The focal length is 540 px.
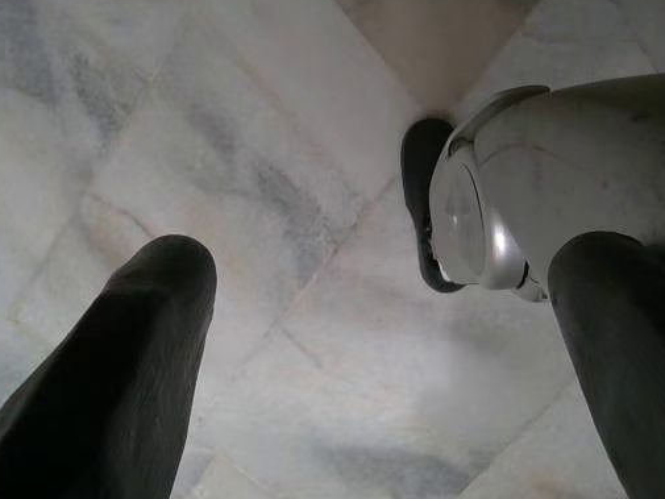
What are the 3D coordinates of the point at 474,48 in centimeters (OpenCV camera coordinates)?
(15.4, -21.8, 56.7)

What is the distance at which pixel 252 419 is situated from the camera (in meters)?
0.688

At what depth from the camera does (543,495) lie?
678 millimetres

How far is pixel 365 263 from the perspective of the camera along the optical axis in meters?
0.630

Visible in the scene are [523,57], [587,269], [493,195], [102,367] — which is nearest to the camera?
[102,367]

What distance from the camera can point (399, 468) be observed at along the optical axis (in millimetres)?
685

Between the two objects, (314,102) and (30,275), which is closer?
(314,102)

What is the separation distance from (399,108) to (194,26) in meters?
0.244

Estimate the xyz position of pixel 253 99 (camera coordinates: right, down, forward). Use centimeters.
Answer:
(-8.8, -16.9, 59.8)

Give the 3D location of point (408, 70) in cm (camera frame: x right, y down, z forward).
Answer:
(8.4, -19.6, 57.7)

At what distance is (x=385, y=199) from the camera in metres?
0.611

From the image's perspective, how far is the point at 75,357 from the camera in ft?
0.214

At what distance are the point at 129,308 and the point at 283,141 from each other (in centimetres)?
54.7

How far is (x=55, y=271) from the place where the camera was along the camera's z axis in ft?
2.200

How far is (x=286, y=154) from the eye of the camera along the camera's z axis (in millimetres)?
609

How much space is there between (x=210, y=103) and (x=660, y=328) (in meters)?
0.591

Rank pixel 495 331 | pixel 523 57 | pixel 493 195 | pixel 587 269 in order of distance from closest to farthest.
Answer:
pixel 587 269
pixel 493 195
pixel 523 57
pixel 495 331

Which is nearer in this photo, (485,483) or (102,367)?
(102,367)

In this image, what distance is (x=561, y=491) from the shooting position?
2.213ft

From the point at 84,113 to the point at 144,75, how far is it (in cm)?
8.5

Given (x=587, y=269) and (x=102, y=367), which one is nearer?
(x=102, y=367)

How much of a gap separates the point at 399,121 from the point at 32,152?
0.433m

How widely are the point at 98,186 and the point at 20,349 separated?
24.7 centimetres
